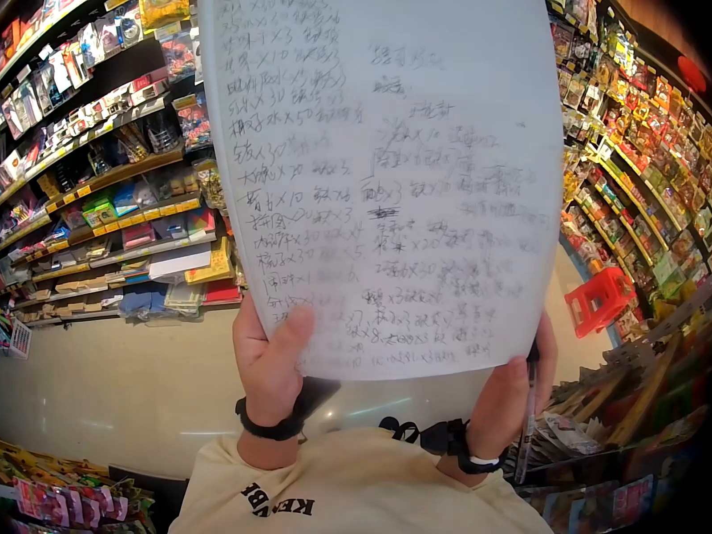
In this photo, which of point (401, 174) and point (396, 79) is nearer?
point (396, 79)

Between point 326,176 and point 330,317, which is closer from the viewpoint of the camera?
point 326,176

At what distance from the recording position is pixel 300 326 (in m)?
0.151

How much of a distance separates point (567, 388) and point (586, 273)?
1.868 meters

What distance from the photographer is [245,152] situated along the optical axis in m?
0.106

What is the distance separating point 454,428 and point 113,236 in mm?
1747

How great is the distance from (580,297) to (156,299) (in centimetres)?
333.5

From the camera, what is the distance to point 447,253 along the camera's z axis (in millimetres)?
143

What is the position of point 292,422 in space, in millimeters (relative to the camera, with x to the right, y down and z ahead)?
(-57, 146, 220)

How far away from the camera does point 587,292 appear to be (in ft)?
5.894

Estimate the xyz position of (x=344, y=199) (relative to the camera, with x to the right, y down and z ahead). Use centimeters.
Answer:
(-0.5, -3.2, 12.6)

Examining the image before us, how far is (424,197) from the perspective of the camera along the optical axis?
0.130 metres

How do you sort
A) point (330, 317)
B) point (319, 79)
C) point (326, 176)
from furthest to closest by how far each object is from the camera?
1. point (330, 317)
2. point (326, 176)
3. point (319, 79)

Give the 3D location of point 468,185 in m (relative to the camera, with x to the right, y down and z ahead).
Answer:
(0.058, -0.041, 0.127)

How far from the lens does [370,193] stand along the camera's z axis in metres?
0.127

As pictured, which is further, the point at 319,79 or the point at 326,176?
the point at 326,176

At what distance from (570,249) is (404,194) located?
3.019m

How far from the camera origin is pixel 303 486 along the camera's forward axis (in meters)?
0.222

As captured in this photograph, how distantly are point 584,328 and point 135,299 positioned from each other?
3.496 metres

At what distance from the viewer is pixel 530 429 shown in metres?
0.149

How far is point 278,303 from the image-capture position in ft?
0.493

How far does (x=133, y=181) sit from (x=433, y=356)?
145.5cm

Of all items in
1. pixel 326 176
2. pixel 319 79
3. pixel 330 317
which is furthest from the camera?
pixel 330 317
